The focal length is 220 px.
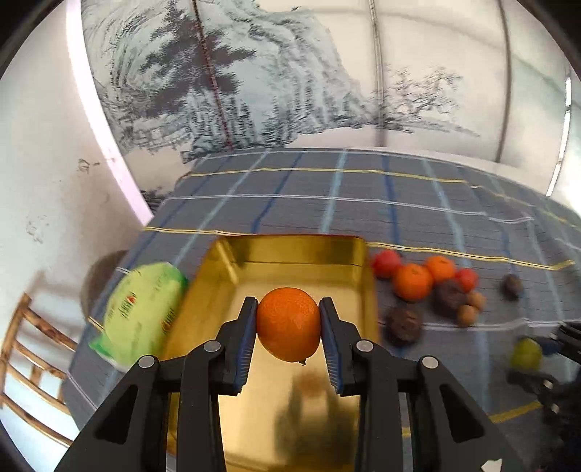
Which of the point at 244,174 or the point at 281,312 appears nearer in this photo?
the point at 281,312

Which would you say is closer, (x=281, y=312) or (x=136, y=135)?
(x=281, y=312)

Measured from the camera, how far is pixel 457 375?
145 millimetres

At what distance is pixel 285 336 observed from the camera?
0.099 meters

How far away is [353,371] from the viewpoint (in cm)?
6.6

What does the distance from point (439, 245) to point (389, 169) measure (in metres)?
0.232

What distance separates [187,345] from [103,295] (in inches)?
9.38

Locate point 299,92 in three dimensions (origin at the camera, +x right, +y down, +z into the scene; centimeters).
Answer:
(3.0, -45.3, 54.3)

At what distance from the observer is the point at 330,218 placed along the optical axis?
13.17 inches

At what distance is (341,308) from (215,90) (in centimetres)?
68.1

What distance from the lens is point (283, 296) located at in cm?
10.9

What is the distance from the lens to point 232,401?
0.557 feet

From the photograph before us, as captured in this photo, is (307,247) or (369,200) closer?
(307,247)

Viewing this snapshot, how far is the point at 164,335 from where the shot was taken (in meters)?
0.190

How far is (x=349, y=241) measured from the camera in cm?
23.5

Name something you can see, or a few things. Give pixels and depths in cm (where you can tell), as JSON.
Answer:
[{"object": "green fruit", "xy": [527, 353]}, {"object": "bag", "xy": [143, 316], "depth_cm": 19.1}]

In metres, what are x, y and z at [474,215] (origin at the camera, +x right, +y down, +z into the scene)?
(0.327, -0.055, 0.291)

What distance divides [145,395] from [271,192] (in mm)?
392
